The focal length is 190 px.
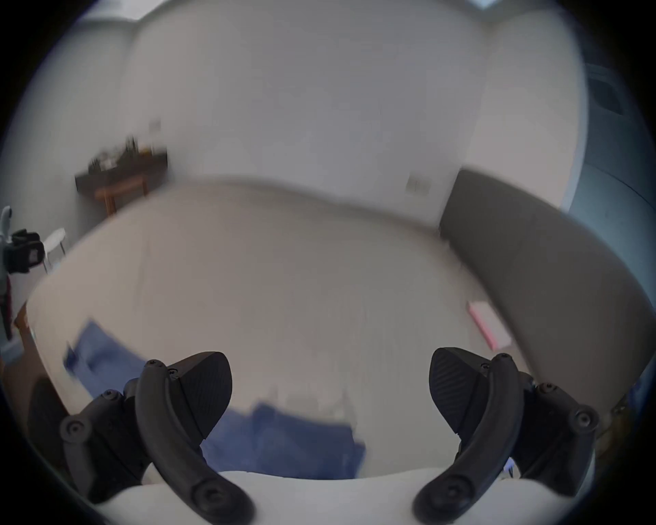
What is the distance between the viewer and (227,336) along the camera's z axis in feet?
1.243

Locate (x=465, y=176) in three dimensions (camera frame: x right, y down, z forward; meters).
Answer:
(0.899, -0.565, 0.984)

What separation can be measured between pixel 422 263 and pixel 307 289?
0.577 meters

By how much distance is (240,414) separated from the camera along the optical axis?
255mm

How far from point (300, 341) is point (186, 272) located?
408mm

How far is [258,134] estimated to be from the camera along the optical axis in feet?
3.483

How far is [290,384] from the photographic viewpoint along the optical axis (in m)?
0.329

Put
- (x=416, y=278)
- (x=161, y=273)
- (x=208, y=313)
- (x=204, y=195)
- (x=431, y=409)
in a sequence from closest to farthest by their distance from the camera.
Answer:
(x=431, y=409)
(x=208, y=313)
(x=161, y=273)
(x=416, y=278)
(x=204, y=195)

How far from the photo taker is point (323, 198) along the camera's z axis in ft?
4.229

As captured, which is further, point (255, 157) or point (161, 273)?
point (255, 157)

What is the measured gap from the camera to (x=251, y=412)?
26.5cm

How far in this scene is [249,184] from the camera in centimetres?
126.4

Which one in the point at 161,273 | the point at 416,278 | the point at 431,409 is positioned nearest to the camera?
the point at 431,409

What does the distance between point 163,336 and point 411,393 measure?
57.4cm

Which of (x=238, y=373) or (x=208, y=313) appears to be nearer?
(x=238, y=373)

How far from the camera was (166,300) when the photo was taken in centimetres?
39.6

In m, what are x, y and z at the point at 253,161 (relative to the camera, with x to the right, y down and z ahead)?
(-0.511, -0.705, 1.169)

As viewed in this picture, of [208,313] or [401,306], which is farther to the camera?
[401,306]

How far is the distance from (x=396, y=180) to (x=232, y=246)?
1.088 metres

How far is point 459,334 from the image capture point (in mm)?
505

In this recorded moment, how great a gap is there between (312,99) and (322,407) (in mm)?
1424

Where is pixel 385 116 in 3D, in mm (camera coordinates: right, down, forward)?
(362, -908, 952)

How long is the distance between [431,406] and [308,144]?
1377 mm
